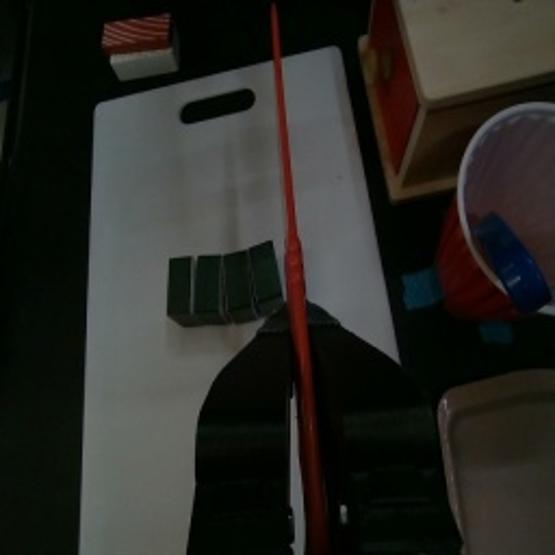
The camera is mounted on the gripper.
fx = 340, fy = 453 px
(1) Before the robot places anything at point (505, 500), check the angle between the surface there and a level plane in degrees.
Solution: Roughly 1°.
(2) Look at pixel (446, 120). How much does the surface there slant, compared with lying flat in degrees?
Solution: Roughly 88°.
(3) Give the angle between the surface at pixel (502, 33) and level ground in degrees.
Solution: Roughly 2°.
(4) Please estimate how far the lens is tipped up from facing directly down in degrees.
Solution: Roughly 21°.
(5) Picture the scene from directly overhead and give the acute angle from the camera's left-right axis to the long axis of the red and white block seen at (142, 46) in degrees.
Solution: Roughly 1°.
